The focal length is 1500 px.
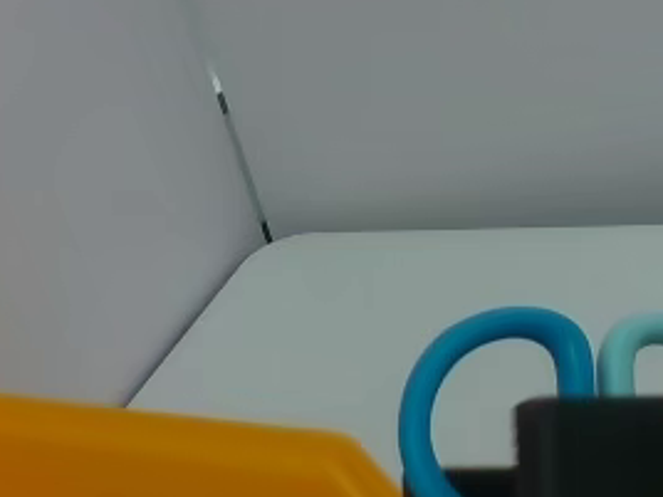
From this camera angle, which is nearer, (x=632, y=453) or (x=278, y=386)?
(x=632, y=453)

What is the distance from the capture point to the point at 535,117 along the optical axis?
713mm

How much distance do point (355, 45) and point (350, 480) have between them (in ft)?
1.195

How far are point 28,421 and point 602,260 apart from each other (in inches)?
12.04

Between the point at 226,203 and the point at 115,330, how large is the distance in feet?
0.385

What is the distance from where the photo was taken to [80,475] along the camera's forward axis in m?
0.461

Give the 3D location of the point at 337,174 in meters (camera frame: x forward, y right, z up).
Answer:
(0.770, 0.003, 0.038)

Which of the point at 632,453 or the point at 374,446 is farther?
the point at 374,446

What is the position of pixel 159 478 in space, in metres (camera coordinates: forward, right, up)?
(0.442, -0.051, -0.068)

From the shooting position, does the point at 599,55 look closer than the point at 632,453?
No

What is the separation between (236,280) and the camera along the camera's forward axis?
0.764 m

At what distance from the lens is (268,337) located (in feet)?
2.305

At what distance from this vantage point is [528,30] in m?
0.694

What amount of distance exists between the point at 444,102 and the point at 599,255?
0.360 ft

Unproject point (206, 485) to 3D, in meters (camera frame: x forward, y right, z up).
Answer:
(0.433, -0.036, -0.069)

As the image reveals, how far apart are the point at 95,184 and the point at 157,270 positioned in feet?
0.199

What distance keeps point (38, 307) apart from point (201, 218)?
5.47 inches

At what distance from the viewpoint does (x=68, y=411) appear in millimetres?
458

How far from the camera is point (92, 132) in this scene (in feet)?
2.257

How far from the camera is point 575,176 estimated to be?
72.0cm

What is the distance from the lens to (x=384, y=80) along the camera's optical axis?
73.3 centimetres
